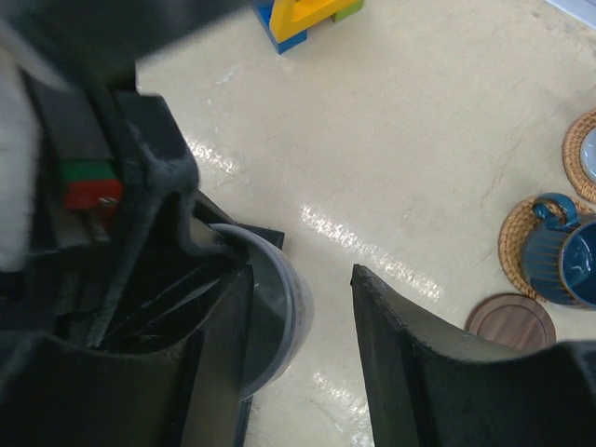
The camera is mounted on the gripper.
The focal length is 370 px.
Is the gripper going to be short of the woven coaster at x=582, y=186 even after moving 30 cm in the direction it points?
A) No
B) Yes
A)
How far in the gripper's pointing direction does the dark teal cup at x=560, y=250 lie beyond the fingertips?
A) 9 cm
B) 5 cm
A)
what sideways move puts the gripper in line with the woven coaster at x=582, y=186?
A) left by 28 cm
B) right by 28 cm
B)
